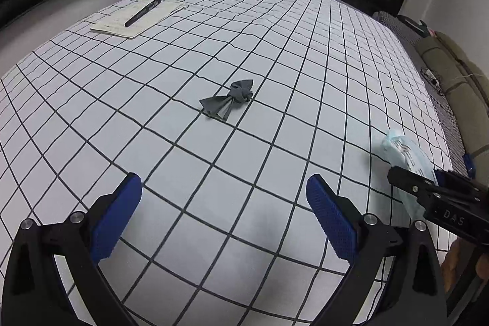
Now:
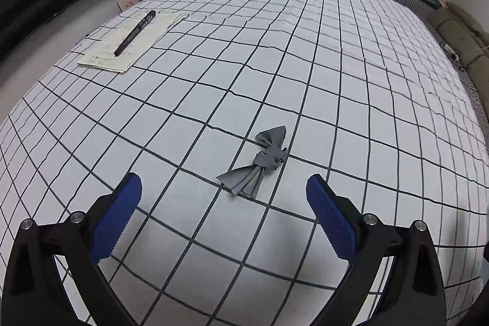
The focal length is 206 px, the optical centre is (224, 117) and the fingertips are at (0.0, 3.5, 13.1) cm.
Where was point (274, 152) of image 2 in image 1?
[243, 90]
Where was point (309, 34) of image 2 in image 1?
[284, 31]
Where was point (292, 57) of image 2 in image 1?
[266, 43]
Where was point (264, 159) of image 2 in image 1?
[235, 93]
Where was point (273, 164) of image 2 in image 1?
[241, 97]
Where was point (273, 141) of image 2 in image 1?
[242, 86]
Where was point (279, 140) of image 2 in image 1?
[247, 88]
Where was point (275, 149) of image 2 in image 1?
[244, 89]
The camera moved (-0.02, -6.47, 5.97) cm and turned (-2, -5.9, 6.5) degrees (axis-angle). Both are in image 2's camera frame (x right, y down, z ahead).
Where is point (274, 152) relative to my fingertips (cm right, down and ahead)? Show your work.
Same point in image 1: (243, 90)
Lens distortion: small
Without the rotation = (243, 90) rotated by (2, 5.9, -6.5) degrees = (261, 79)
Shift in y = 79 - 152 = -73 px
Pixels from centre = 79 - 117 = -38 px
Depth = (focal length * move down - pixels from centre * move ahead) / shift = (206 * (-6.47) - (-38) * 5.97) / (-73) = (-1332.82 - (-226.86)) / (-73) = -1105.96 / (-73) = 15.2 cm
Right of the camera: about 3.8 cm
Down from the camera: about 2.7 cm
From the fingertips = (right, down, depth) - fingertips = (3.8, 2.7, 15.2) - (0.0, 3.5, 13.1) = (3.8, -0.8, 2.1) cm
If I closed now, would that point be between the fingertips? no
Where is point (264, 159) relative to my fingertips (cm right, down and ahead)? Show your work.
Same point in image 1: (235, 93)
Lens distortion: small
Without the rotation = (235, 93) rotated by (2, 5.9, -6.5) degrees = (253, 83)
Shift in y = 83 - 159 = -76 px
Pixels from centre = 83 - 117 = -34 px
Depth = (focal length * move down - pixels from centre * move ahead) / shift = (206 * (-6.47) - (-34) * 5.97) / (-76) = (-1332.82 - (-202.98)) / (-76) = -1129.84 / (-76) = 14.9 cm
Right of the camera = (x - centre x) * depth / focal length = (264 - 224) * 14.9 / 206 = 2.9 cm
Down from the camera = (y - centre y) * depth / focal length = (159 - 117) * 14.9 / 206 = 3.0 cm
From the fingertips = (right, down, depth) - fingertips = (2.9, 3.0, 14.9) - (0.0, 3.5, 13.1) = (2.9, -0.5, 1.8) cm
If I closed now, would that point be between the fingertips? no
